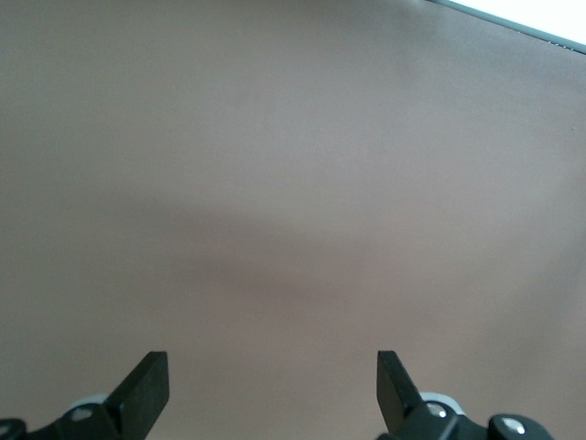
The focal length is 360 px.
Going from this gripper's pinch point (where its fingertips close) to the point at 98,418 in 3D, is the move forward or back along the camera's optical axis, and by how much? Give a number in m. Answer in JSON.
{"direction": "back", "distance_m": 0.062}

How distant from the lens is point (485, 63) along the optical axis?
0.516 meters

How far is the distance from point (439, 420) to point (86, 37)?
574 millimetres

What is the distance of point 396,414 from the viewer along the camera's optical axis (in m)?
0.121

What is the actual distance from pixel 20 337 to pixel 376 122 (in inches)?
23.77

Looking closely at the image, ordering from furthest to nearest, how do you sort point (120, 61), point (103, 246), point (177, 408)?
point (177, 408)
point (103, 246)
point (120, 61)

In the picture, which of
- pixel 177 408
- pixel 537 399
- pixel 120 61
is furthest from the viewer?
pixel 537 399

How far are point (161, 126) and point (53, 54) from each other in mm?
164

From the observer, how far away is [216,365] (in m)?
0.542

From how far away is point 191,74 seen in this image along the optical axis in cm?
48.4

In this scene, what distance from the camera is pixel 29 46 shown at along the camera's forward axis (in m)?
0.464

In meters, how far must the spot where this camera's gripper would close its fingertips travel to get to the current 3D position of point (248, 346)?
0.403

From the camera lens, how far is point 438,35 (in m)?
0.506

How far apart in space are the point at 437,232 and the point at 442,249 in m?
0.029

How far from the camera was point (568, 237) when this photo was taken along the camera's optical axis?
56.1 cm

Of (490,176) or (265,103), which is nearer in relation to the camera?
(265,103)

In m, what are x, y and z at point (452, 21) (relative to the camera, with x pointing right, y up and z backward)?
(0.226, 0.291, -0.506)

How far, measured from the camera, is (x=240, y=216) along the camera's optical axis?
0.516m

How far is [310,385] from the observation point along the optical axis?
0.560m

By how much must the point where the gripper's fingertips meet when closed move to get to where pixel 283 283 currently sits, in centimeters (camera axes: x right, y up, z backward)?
(-0.8, -2.7, -37.0)

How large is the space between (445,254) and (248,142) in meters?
0.343

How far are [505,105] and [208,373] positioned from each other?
60.5 cm

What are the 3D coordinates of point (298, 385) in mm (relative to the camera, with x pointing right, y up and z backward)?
(3, -255, -558)

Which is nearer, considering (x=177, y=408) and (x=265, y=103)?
(x=265, y=103)

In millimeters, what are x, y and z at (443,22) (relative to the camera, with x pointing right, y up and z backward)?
(212, 289, -505)

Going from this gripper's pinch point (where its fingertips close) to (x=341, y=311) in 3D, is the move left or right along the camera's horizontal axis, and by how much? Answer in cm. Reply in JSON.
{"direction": "right", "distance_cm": 8.0}
